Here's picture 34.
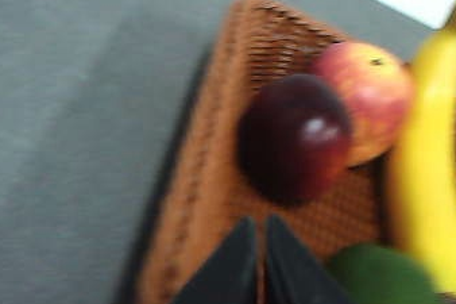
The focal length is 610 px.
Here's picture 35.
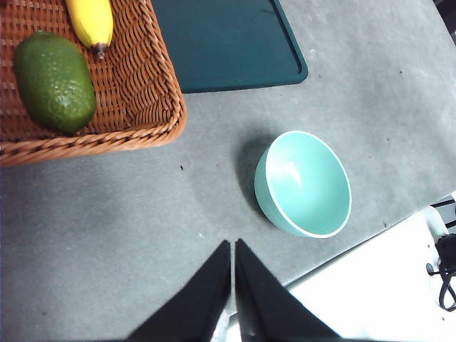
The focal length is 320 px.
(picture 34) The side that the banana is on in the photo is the right.
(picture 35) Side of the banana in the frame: left.
